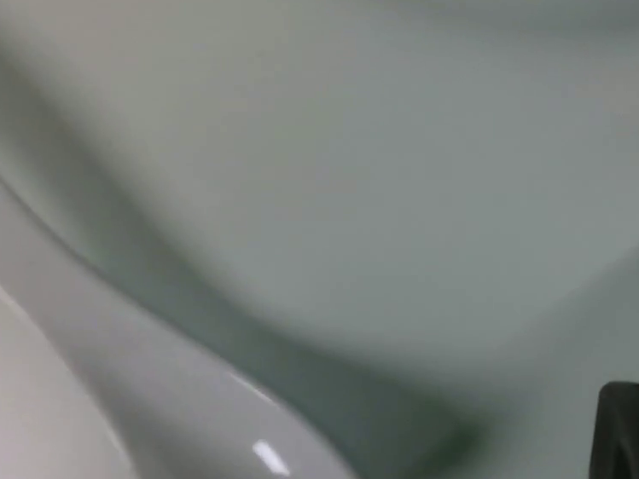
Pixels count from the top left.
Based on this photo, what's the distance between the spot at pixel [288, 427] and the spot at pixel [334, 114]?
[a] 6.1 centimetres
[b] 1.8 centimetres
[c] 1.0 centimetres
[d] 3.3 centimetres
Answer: a
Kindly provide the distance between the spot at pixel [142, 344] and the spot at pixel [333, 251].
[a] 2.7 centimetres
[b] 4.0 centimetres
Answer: b
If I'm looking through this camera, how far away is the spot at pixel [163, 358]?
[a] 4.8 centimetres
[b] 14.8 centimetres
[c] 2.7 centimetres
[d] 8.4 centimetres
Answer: b
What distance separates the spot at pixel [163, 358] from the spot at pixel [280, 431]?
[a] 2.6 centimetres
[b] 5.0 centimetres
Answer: a
